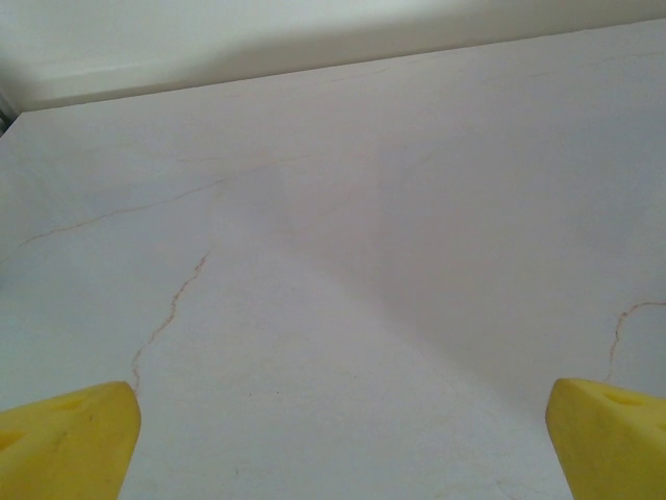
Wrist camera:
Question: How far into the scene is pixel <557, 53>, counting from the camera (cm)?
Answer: Approximately 37 centimeters

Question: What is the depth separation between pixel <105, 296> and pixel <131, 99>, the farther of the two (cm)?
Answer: Approximately 17 centimeters

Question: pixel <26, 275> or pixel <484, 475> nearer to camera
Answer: Pixel <484, 475>

